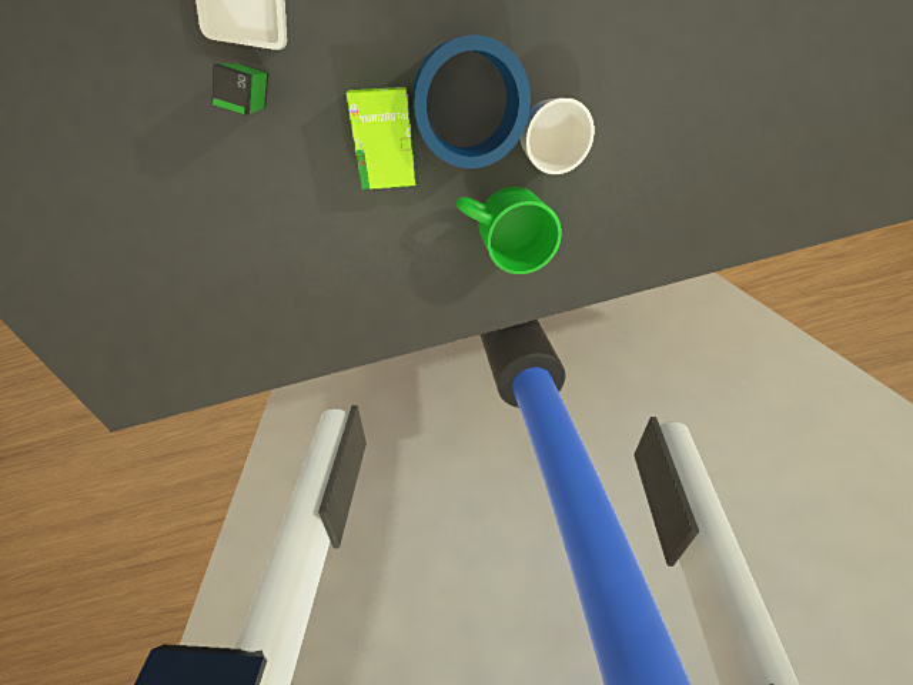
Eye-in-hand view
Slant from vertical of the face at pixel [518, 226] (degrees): 90 deg
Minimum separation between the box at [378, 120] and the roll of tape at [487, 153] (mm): 5mm
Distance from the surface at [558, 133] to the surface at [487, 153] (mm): 88mm
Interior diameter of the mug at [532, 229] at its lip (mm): 65mm
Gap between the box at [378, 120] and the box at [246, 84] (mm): 65mm
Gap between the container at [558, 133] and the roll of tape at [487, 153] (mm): 6mm
